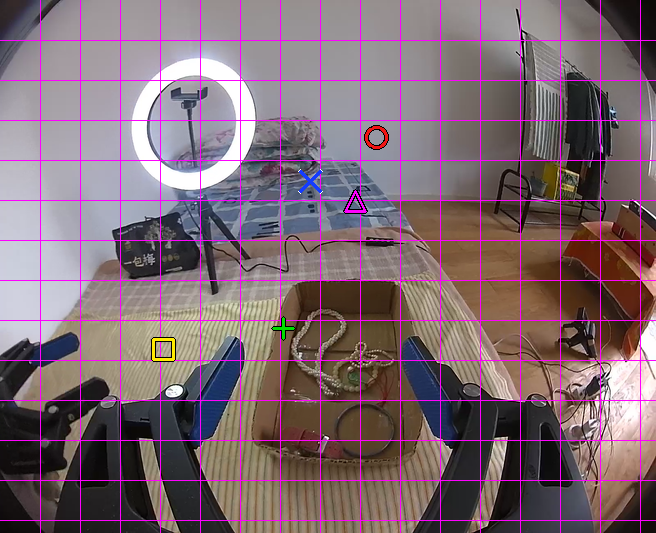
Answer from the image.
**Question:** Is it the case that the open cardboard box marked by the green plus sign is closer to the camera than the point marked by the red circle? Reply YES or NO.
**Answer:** YES.

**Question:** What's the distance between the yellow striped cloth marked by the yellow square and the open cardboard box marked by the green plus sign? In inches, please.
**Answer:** 9.1 inches.

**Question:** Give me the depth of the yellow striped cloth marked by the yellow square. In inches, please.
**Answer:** 14.3 inches.

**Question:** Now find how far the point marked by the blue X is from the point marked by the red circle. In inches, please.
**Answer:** 27.1 inches.

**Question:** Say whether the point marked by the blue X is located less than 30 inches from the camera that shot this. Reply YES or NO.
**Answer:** NO.

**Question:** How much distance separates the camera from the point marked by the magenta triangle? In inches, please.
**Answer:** 36.0 inches.

